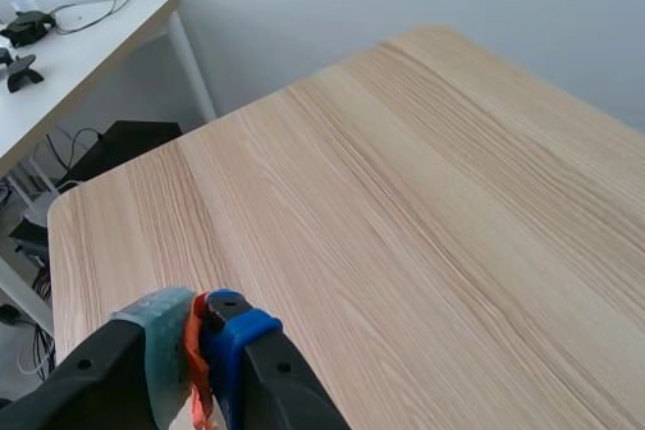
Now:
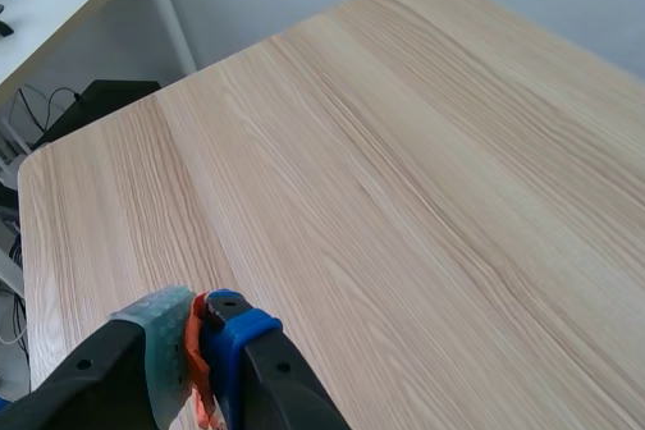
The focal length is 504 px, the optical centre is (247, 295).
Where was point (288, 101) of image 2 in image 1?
[304, 148]
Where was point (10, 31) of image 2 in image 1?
[41, 78]
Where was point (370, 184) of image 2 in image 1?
[382, 228]
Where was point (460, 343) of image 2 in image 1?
[469, 381]
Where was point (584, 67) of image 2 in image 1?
[584, 118]
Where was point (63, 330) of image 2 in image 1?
hidden
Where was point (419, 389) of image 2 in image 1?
[430, 425]
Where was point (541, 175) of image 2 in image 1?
[545, 221]
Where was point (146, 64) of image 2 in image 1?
[166, 106]
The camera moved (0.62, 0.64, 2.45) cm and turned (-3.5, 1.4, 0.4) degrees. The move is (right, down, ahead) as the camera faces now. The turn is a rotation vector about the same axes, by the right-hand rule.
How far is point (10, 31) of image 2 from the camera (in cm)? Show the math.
In image 1: (41, 78)
Lens distortion: small
Without the rotation = (41, 78) rotated by (3.5, -1.4, -0.4) degrees = (19, 39)
Disparity in x = 19 − 10 = 9 px, too small to triangulate
Depth ≈ 88.7 cm
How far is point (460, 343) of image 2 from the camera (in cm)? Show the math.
In image 1: (469, 381)
Lens distortion: small
Without the rotation = (469, 381) rotated by (3.5, -1.4, -0.4) degrees = (453, 347)
Disparity in x = 453 − 460 = -7 px, too small to triangulate
Depth ≈ 35.1 cm
